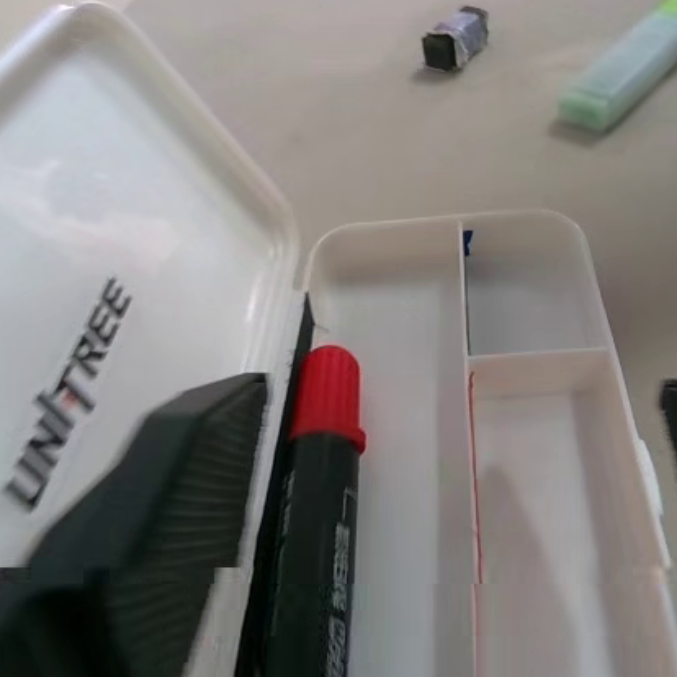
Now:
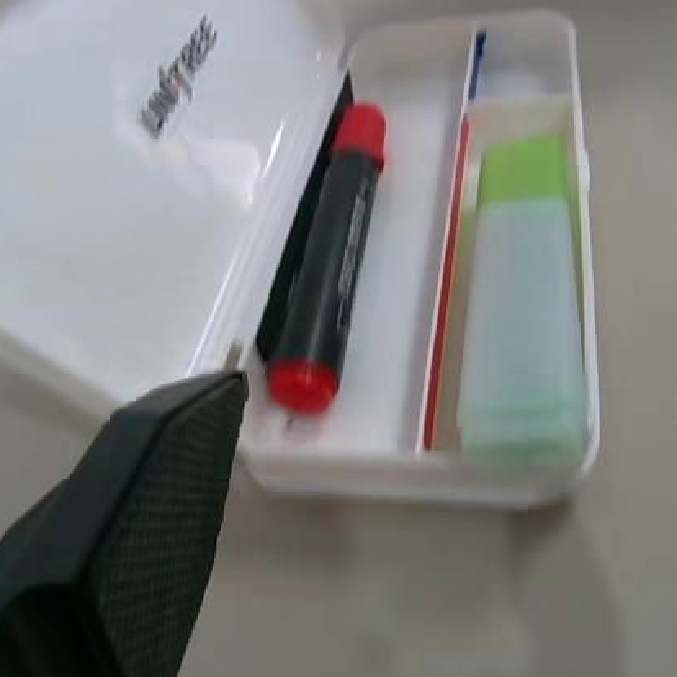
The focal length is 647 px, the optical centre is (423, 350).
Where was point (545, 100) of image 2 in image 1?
[572, 353]
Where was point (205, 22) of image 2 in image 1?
[111, 289]
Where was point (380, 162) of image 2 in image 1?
[359, 443]
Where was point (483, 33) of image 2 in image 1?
[470, 229]
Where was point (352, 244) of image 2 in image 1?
[338, 611]
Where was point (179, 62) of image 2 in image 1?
[71, 371]
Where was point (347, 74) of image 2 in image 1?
[305, 301]
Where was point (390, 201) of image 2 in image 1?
[376, 491]
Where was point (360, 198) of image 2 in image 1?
[342, 526]
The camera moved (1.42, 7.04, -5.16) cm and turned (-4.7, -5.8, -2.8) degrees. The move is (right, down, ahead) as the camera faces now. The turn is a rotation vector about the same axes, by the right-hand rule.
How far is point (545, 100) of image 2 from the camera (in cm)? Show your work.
Same point in image 1: (572, 353)
Lens distortion: small
Without the rotation = (572, 353) rotated by (4.7, 5.8, 2.8) degrees = (644, 308)
Parallax in y = 308 - 100 = 208 px
Pixels from centre = 308 - 350 = -42 px
Depth = (focal length * move down - pixels from centre * move ahead) / parallax = (647 * 7.04 - (-42) * (-5.16)) / 208 = (4554.88 - 216.72) / 208 = 4338.16 / 208 = 20.9 cm
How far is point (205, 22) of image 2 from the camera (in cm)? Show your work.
Same point in image 1: (111, 289)
Lens distortion: small
Without the rotation = (111, 289) rotated by (4.7, 5.8, 2.8) degrees = (190, 225)
Parallax in y = 225 - 22 = 203 px
Pixels from centre = 225 - 350 = -125 px
Depth = (focal length * move down - pixels from centre * move ahead) / parallax = (647 * 7.04 - (-125) * (-5.16)) / 203 = (4554.88 - 645) / 203 = 3909.88 / 203 = 19.3 cm
